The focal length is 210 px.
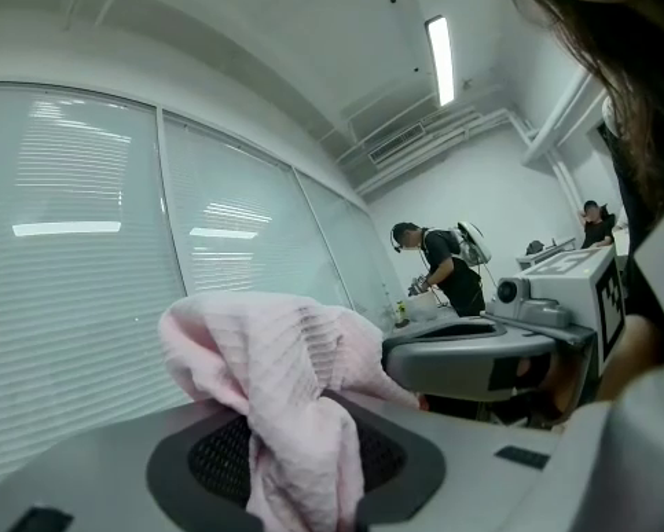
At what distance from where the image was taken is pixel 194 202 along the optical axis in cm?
67.8

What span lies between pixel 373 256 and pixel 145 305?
2.35 metres

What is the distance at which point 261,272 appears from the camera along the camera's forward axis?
0.83 m

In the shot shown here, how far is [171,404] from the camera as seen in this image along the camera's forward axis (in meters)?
0.35

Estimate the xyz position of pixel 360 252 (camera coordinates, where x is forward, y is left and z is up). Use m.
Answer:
(2.157, -0.296, 0.142)

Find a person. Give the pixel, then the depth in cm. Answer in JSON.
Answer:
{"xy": [437, 263], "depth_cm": 162.5}

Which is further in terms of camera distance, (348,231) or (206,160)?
(348,231)

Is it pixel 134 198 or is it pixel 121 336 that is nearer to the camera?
pixel 121 336

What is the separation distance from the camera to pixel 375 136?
9.353ft

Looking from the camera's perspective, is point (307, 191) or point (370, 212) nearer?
point (307, 191)

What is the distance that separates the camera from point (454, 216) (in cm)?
303.1

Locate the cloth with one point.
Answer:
[294, 413]

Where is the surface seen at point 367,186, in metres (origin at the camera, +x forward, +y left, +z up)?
(3.324, -0.589, 1.279)

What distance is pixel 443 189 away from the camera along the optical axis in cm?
314.0

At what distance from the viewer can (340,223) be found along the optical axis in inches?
78.75

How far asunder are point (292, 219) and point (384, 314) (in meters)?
1.31

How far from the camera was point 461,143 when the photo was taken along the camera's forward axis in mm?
3049

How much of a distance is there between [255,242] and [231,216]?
15.4 cm

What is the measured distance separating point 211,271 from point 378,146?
9.921 ft
